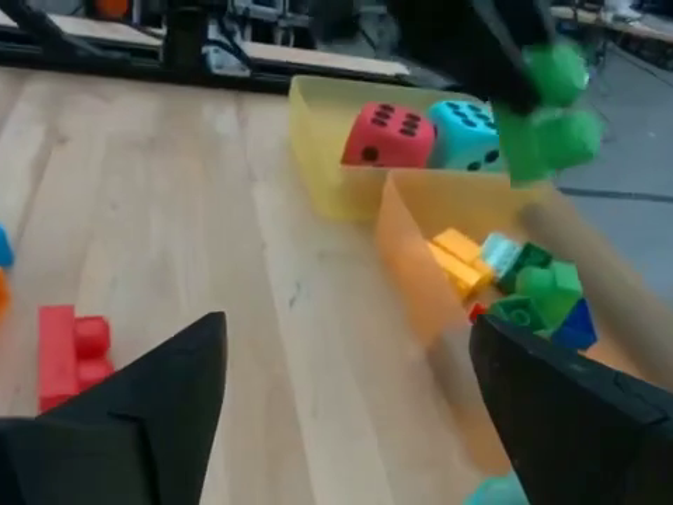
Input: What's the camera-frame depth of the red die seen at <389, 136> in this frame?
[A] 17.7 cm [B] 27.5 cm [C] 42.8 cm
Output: C
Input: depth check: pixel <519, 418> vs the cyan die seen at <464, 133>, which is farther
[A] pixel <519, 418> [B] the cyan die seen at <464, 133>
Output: B
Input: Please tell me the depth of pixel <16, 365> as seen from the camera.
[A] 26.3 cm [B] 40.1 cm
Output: A
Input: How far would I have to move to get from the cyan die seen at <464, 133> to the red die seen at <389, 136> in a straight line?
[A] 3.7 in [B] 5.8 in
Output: A
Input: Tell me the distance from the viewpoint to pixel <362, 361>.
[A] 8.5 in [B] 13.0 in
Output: B
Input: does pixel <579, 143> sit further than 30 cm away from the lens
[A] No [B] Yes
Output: A
